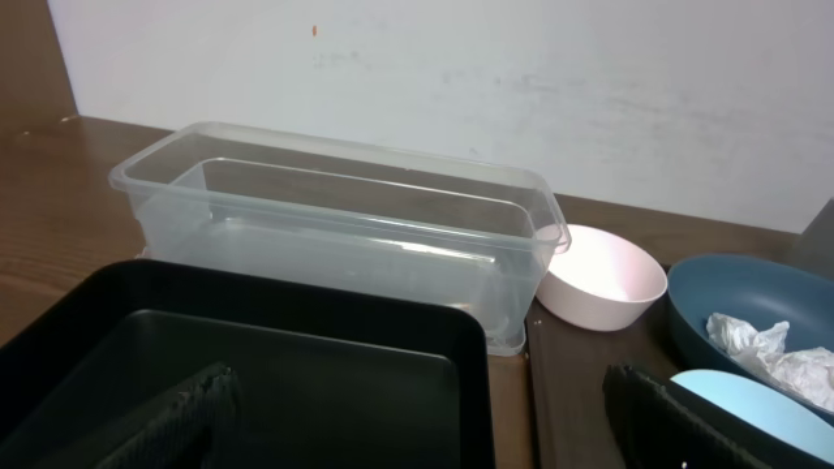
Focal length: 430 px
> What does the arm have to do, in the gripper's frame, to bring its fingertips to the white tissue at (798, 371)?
Right: 26.1 cm, down: 14.0 cm and forward: 14.8 cm
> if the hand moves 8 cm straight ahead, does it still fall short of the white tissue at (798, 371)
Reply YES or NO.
YES
